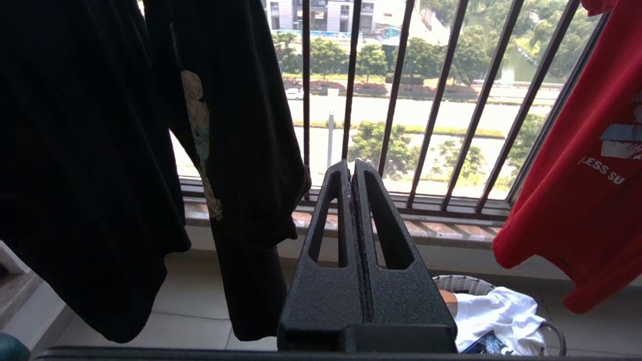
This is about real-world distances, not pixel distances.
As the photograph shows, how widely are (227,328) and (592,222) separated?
1.165 metres

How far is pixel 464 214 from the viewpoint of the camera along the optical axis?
1.225 m

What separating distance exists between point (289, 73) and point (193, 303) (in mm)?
967

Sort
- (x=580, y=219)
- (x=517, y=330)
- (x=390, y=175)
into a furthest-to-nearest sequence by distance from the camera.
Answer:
(x=390, y=175) → (x=517, y=330) → (x=580, y=219)

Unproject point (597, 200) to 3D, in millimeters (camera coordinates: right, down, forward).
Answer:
(412, 26, 477)

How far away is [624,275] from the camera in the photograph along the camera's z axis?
0.482 metres

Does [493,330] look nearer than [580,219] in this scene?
No

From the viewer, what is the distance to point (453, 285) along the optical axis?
969 mm

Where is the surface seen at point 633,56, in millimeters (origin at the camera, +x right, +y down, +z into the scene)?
(396, -160, 407)

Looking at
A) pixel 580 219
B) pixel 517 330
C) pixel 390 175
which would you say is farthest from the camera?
pixel 390 175

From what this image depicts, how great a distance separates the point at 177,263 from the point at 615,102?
1.515 metres

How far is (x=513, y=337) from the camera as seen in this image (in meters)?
0.816

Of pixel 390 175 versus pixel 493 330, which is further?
pixel 390 175

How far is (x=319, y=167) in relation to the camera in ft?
3.924

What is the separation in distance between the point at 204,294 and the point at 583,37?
1.541 metres

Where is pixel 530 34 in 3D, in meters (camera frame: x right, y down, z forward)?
(0.573, -0.406, 0.873)

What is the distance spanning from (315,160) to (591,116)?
83.0 centimetres

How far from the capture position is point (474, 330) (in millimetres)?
855

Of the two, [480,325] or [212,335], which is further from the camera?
[212,335]

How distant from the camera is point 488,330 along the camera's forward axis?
2.772 feet

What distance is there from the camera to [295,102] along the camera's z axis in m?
1.045

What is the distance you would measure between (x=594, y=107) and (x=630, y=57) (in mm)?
70

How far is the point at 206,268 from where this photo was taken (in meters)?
1.427
